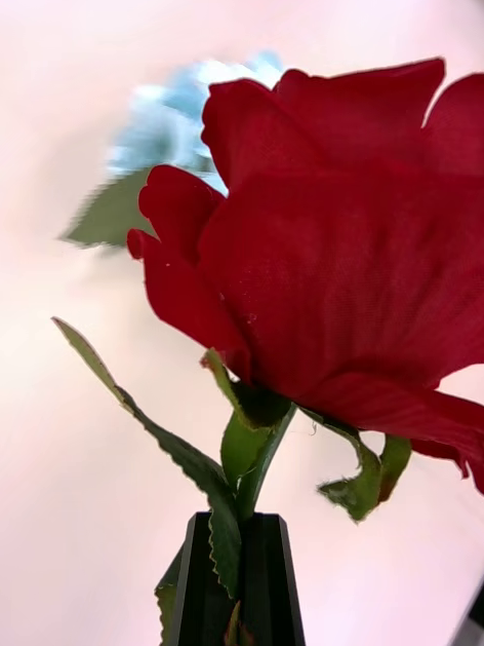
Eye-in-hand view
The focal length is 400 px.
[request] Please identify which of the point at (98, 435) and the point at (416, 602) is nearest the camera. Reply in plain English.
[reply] The point at (98, 435) sits closer.
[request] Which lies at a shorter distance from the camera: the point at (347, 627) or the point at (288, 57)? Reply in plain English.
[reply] The point at (347, 627), I think.
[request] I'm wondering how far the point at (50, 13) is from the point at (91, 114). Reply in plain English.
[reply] About 9.4 cm, straight-line.
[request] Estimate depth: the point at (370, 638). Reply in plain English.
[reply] I'd say 33.4 cm.
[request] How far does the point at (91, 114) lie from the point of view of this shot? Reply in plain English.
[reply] 33.4 cm.
